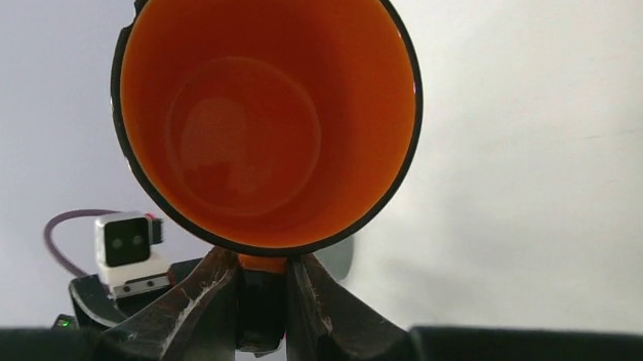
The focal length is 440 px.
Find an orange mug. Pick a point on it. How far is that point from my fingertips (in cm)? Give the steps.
Where the fingertips would meet: pixel (263, 254), depth ≈ 14.9 cm
Orange mug: pixel (266, 83), depth ≈ 15.6 cm
Ahead = object depth − fingertip depth = 15.6 − 14.9 = 0.7 cm
Right of the fingertips ≈ 0.1 cm
Down from the fingertips ≈ -5.9 cm
Total distance = √(ahead² + right² + down²) = √(0.7² + 0.1² + (-5.9)²) = 5.9 cm
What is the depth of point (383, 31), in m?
0.12
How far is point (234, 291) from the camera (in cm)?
9.8
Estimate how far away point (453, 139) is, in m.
0.38
